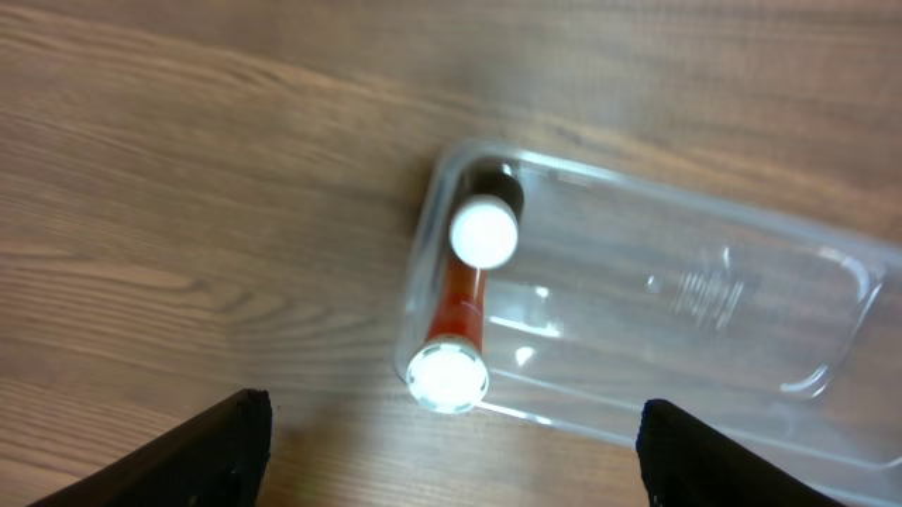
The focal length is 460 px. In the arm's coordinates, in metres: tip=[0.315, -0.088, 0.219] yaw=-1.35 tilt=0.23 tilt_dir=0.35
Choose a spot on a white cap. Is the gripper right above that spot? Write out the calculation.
White cap: pixel (484, 223)
Spot straight below the gripper: (462, 229)
Gap right in the image ≈ 0.010 m
Gap up in the image ≈ 0.023 m
Image right, in the arm's axes = (cos(yaw), sin(yaw)) = (cos(-1.35), sin(-1.35)) = (0.219, -0.976)
Image up, in the arm's axes = (-sin(yaw), cos(yaw)) = (0.976, 0.219)
Move = gap right · image right + gap up · image up = 0.010 · (0.219, -0.976) + 0.023 · (0.976, 0.219) = (0.025, -0.005) m
New position = tip + move = (0.315, -0.088) + (0.025, -0.005) = (0.340, -0.093) m
Length of the move = √(0.025² + (-0.005)²) = 0.025 m
Lined up (within 0.02 m)? 0.025 ≥ 0.02, so no
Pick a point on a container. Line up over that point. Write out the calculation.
Container: pixel (681, 296)
Spot straight below the gripper: (462, 229)
Gap right in the image ≈ 0.154 m
Gap up in the image ≈ -0.044 m
Image right, in the arm's axes = (cos(yaw), sin(yaw)) = (cos(-1.35), sin(-1.35)) = (0.219, -0.976)
Image up, in the arm's axes = (-sin(yaw), cos(yaw)) = (0.976, 0.219)
Move = gap right · image right + gap up · image up = 0.154 · (0.219, -0.976) + (-0.044) · (0.976, 0.219) = (-0.009, -0.160) m
New position = tip + move = (0.315, -0.088) + (-0.009, -0.160) = (0.306, -0.248) m
Length of the move = √((-0.009)² + (-0.160)²) = 0.160 m
Lined up to begin with (within 0.02 m)? 0.160 ≥ 0.02, so no
